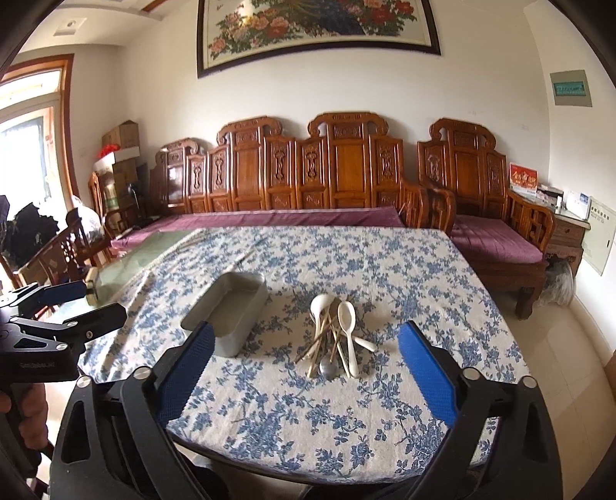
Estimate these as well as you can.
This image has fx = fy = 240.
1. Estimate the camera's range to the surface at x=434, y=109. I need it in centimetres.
117.1 cm
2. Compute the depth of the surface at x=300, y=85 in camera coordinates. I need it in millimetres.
1300 mm
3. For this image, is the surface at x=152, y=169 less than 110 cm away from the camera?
no
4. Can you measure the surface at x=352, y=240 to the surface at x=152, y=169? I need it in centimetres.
199.1 cm
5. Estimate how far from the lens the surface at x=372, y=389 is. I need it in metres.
0.315 m
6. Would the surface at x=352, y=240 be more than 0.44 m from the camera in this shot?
yes
